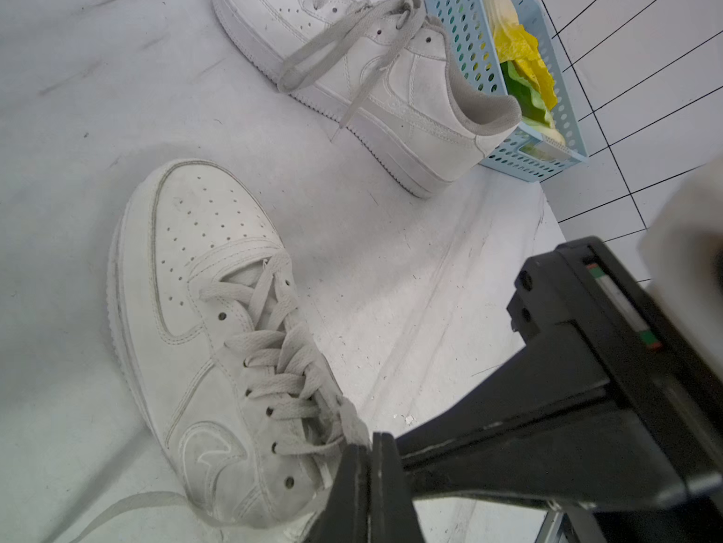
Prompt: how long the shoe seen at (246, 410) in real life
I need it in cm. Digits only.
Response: 17.0

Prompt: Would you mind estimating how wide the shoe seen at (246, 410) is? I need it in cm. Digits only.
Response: 9.6

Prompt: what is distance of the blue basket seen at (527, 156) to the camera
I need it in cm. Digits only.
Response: 41.7

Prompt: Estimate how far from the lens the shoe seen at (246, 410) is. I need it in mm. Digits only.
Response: 134

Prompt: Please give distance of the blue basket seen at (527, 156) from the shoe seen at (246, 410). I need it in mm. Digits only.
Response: 444

